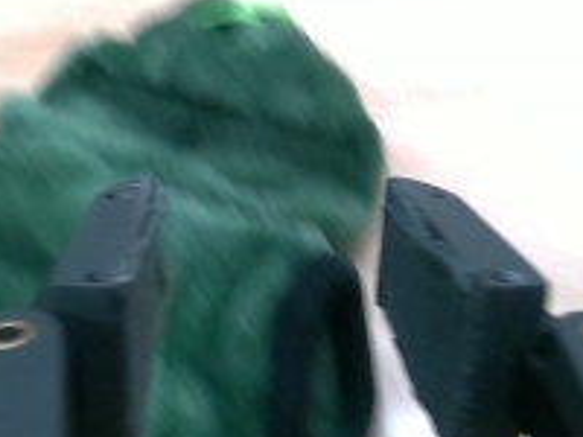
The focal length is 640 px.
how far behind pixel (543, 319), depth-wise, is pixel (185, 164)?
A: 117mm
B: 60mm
A

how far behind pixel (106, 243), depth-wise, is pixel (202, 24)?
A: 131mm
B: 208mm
A

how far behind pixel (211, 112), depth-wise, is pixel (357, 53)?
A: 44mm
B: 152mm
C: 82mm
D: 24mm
A

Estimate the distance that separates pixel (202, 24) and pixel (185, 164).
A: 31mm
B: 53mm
B

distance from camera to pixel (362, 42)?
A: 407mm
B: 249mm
B

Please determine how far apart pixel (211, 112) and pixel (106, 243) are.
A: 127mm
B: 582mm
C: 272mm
A

